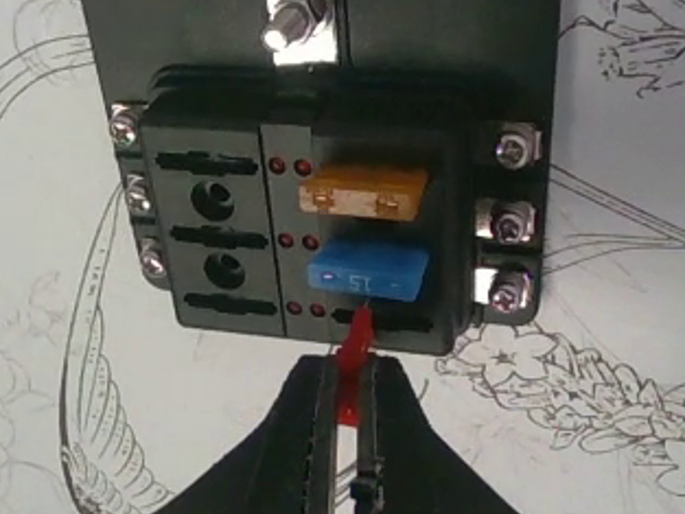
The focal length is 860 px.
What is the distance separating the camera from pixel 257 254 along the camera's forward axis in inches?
6.41

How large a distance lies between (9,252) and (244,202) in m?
0.078

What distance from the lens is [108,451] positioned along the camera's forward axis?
235 millimetres

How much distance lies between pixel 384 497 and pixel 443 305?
0.247 ft

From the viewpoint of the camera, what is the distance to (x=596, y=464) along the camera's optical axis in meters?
0.192

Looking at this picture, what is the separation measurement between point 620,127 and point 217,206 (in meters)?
0.074

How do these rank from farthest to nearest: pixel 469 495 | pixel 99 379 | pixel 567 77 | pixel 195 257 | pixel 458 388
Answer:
pixel 99 379, pixel 458 388, pixel 195 257, pixel 567 77, pixel 469 495

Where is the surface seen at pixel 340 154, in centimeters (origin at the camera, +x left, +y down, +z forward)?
(0.0, -1.7, 14.5)

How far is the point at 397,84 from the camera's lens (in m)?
0.150

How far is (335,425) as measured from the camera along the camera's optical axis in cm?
10.6

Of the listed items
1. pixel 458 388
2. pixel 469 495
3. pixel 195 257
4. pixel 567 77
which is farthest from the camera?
pixel 458 388

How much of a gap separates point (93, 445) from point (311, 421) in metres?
0.147

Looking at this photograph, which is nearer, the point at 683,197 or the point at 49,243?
the point at 683,197

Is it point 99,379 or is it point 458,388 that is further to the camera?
point 99,379

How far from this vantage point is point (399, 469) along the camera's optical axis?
9.2 cm

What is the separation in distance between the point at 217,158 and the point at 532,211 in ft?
0.188

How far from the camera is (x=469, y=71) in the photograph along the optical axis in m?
0.146

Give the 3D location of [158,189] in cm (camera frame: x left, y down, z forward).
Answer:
(3.4, -1.3, 16.1)

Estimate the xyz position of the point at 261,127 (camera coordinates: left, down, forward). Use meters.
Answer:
(0.014, -0.022, 0.148)

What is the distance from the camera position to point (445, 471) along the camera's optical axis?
92 millimetres

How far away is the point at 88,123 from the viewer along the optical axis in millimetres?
179

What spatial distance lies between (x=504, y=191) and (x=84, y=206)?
9.4cm

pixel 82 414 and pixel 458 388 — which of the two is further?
pixel 82 414
